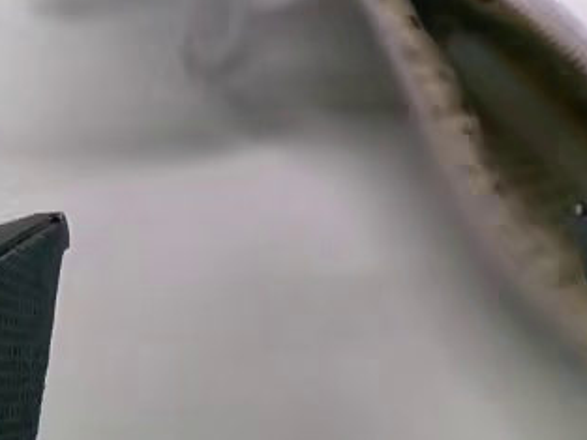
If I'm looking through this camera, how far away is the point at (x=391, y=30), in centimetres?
16.2 cm.
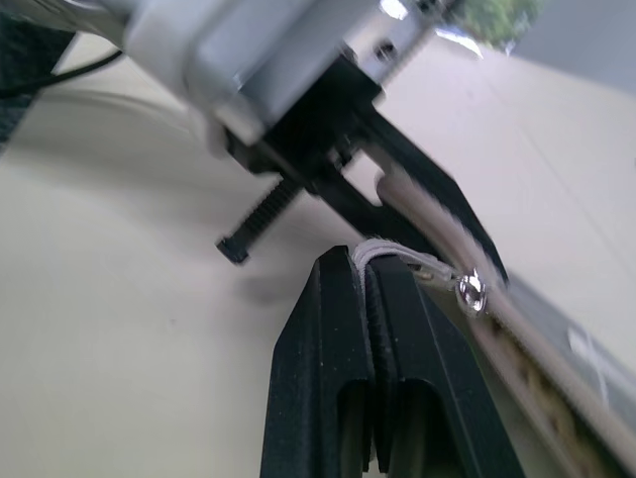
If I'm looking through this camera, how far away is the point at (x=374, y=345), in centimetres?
6.5 cm.
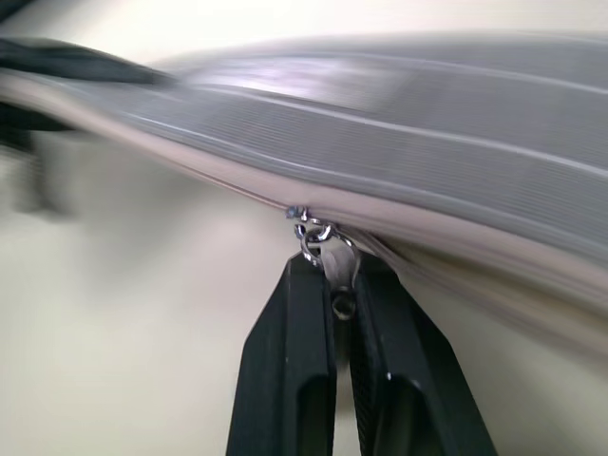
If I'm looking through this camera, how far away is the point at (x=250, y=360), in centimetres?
6.5 cm.
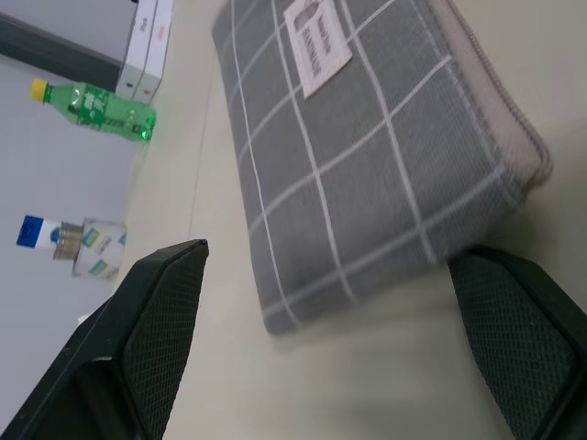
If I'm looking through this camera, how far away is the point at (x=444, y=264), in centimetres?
9.6 cm.
